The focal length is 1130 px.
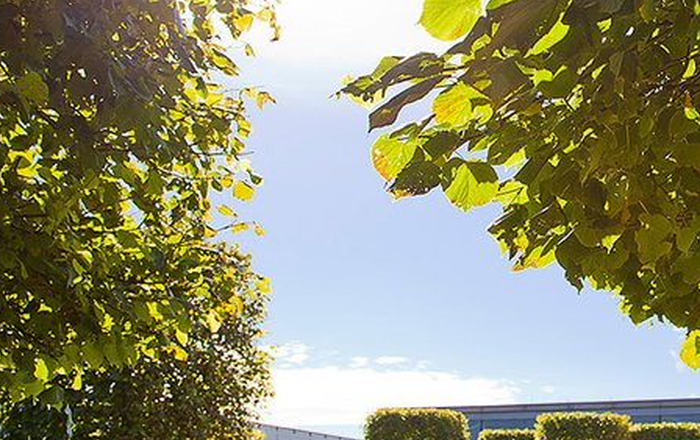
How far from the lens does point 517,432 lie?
48809 millimetres

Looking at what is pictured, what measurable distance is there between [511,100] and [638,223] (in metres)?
1.47

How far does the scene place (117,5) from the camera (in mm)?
7117

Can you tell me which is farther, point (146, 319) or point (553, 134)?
point (146, 319)

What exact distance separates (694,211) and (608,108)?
1.04 metres

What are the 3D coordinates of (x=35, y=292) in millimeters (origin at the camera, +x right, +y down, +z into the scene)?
(-2182, 495, 8483)

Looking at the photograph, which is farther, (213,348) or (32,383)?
(213,348)

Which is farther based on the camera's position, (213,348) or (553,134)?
(213,348)

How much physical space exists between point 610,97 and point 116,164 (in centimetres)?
443

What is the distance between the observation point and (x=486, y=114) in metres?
4.12

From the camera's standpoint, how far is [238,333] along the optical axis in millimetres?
21960

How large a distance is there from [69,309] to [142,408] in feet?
39.2

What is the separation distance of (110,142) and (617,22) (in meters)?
4.89

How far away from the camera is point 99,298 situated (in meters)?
8.78

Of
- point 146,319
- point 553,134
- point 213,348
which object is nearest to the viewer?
point 553,134

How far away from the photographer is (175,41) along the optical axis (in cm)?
796

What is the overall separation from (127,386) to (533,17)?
59.4ft

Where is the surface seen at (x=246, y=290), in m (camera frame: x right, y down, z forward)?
(-1.91, 1.32, 22.15)

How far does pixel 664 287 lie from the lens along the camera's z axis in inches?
262

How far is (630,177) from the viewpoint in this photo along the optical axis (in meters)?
4.77

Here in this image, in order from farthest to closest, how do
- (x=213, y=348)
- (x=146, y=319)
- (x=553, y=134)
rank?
(x=213, y=348)
(x=146, y=319)
(x=553, y=134)

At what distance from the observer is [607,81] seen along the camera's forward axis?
4123 mm

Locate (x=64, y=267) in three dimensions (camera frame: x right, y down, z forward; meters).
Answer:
(-1.93, 0.31, 8.22)
